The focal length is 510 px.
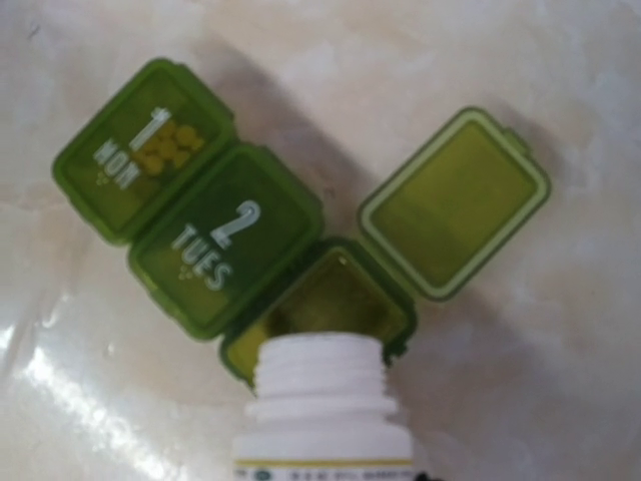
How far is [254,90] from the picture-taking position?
13.8 centimetres

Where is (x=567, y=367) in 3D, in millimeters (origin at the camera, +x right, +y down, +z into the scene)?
(68, 34, 128)

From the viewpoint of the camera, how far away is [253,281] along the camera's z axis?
0.359ft

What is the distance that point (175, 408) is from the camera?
5.22 inches

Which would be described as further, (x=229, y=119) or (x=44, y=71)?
(x=44, y=71)

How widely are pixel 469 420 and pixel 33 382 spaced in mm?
124

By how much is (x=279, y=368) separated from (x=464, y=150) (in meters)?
0.065

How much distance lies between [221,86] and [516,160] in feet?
0.266

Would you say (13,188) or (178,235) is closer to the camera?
(178,235)

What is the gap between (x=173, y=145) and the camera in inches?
4.39

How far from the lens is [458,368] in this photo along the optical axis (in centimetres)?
12.9

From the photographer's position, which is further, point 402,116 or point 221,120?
point 402,116

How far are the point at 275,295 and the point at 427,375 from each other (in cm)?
4.9

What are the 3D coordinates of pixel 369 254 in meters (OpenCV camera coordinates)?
(0.012, 0.003, 0.113)

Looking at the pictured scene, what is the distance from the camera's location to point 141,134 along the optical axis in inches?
4.42

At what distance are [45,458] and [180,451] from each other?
0.043 metres

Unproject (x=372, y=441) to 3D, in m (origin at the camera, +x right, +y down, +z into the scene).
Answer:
(0.009, 0.033, 0.081)

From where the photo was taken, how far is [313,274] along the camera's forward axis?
0.111 m

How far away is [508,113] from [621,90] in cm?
3.7

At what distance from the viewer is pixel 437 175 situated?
115 millimetres

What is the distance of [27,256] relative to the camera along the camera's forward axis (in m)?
0.138
